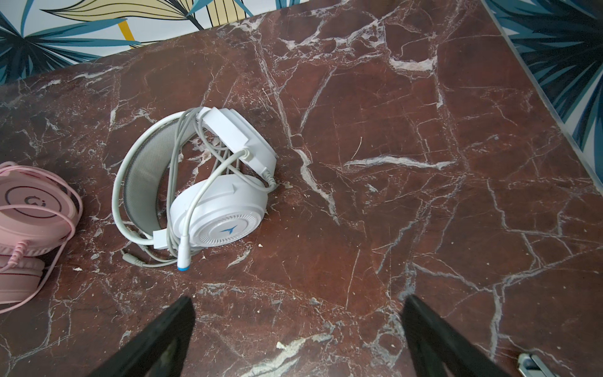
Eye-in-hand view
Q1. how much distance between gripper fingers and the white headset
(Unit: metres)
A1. 0.122 meters

